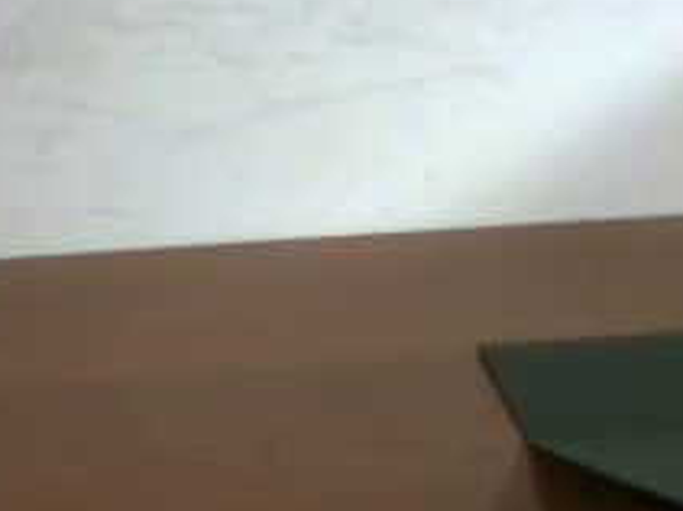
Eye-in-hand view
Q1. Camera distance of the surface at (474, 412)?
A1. About 18.2 inches from the camera.

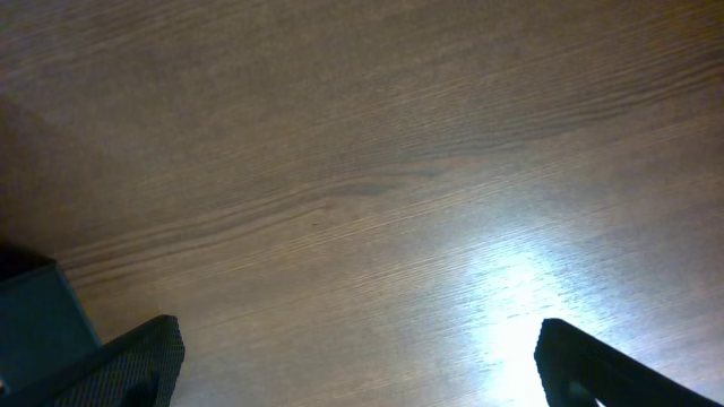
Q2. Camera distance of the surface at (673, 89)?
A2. About 12.2 inches from the camera.

